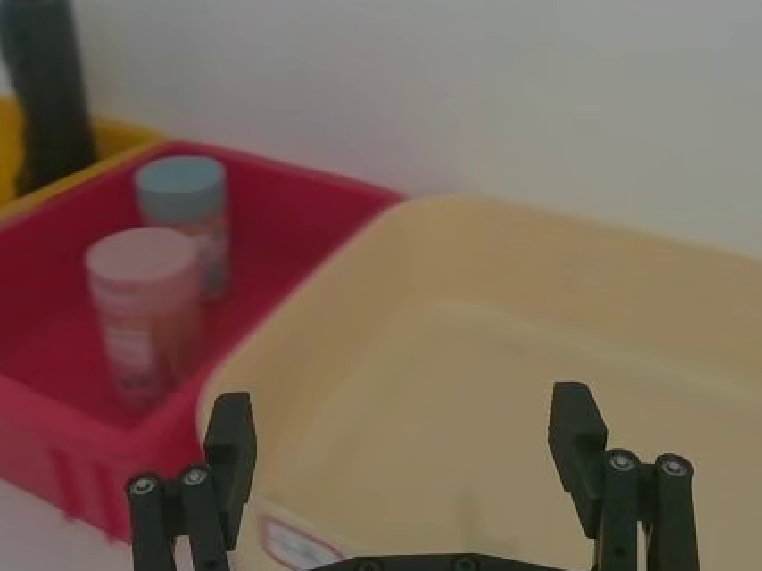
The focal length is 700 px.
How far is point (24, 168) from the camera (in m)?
0.455
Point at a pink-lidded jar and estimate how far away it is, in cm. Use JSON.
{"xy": [143, 270], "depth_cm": 31.2}
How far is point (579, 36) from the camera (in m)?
0.344
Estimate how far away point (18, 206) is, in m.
0.385
